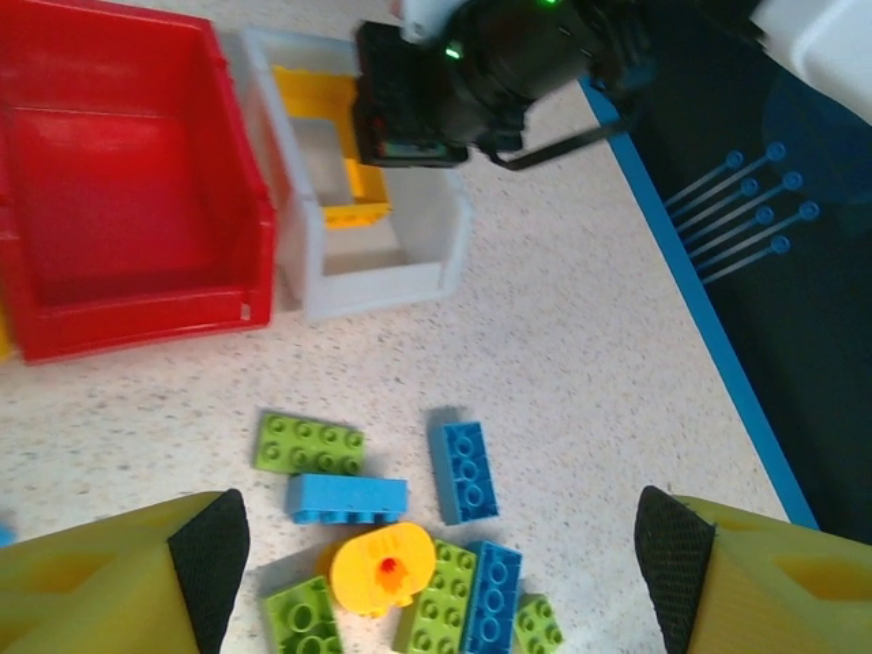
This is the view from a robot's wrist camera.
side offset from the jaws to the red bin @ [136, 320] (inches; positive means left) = 6.1
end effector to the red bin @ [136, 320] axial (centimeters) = 16.8
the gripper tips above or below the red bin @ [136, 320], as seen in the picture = below
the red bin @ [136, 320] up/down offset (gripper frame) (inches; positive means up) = -1.8
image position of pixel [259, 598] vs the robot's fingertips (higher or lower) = lower
